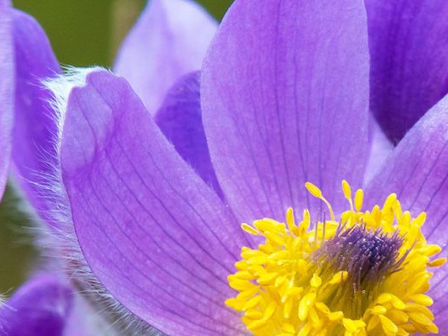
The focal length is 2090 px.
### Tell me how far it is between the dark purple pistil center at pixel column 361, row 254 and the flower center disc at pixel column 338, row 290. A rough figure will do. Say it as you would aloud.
Four millimetres.

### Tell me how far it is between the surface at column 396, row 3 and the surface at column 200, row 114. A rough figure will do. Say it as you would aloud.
Twenty-one millimetres.

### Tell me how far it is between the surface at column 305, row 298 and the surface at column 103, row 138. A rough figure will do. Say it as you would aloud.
Twenty-three millimetres.

